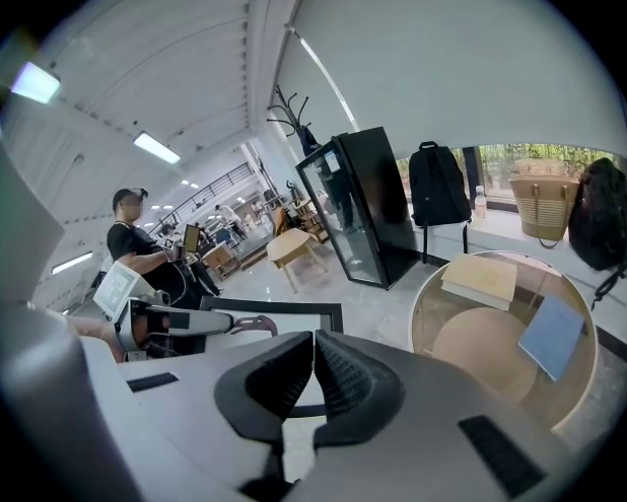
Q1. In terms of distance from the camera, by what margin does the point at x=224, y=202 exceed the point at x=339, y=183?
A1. roughly 2.94 m

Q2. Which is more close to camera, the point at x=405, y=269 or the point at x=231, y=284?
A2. the point at x=405, y=269

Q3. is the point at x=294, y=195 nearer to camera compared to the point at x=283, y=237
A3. no

